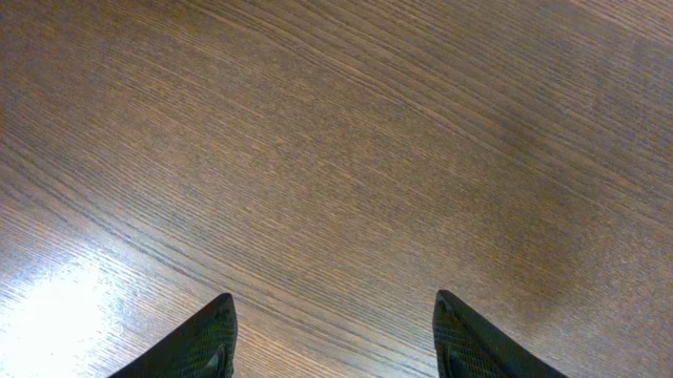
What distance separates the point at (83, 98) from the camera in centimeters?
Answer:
roughly 22.6 cm
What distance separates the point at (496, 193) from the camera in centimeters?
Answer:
roughly 21.9 cm
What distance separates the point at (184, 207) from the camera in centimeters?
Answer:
roughly 22.7 cm
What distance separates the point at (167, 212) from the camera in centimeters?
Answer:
roughly 22.7 cm
